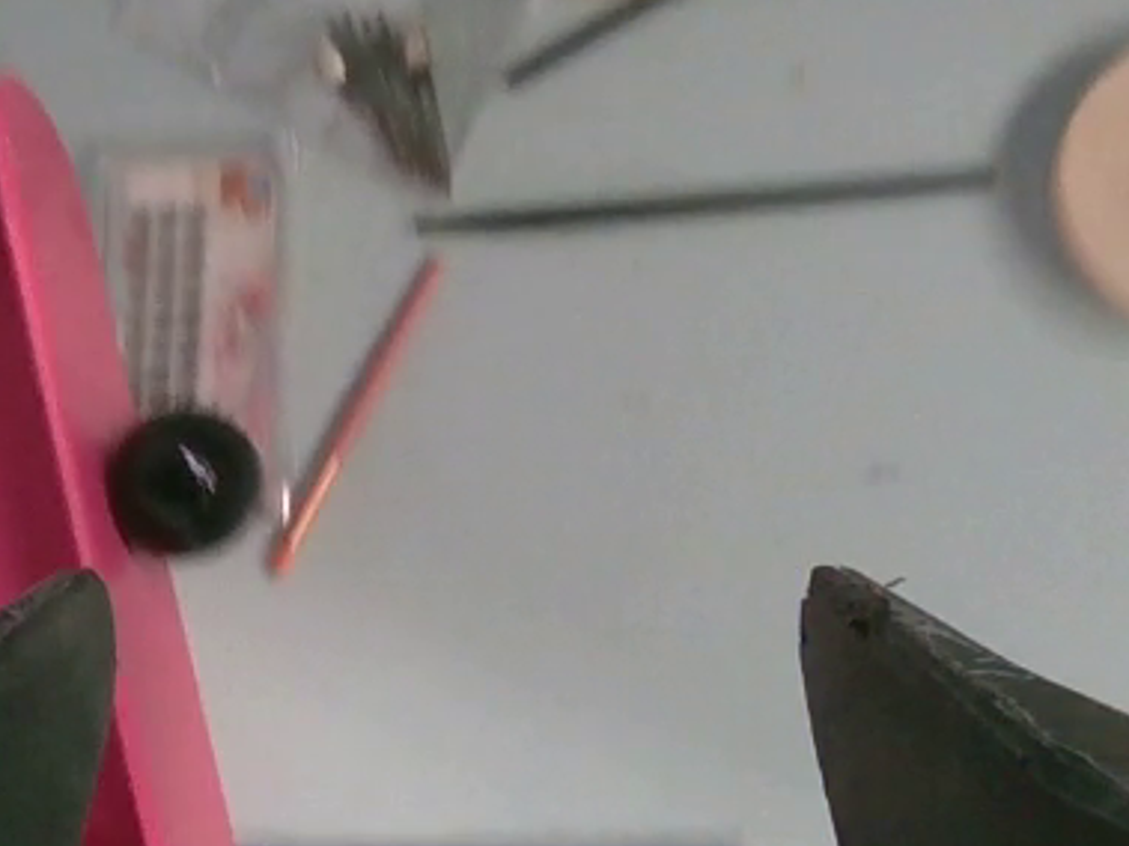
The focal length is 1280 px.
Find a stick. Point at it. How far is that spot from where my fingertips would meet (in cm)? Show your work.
Where the fingertips would meet: at (455, 596), depth: about 14.9 cm
Stick: at (379, 364), depth: about 38.4 cm
Forward = object depth - fingertip depth = 38.4 - 14.9 = 23.5 cm
Right of the fingertips: about -2.5 cm
Down from the fingertips: about -4.1 cm
Distance = sqrt(forward^2 + right^2 + down^2) = sqrt(23.5^2 + (-2.5)^2 + (-4.1)^2) = 24.0 cm
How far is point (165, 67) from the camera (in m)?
0.41
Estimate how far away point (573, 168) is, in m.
0.38
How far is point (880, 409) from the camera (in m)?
0.36
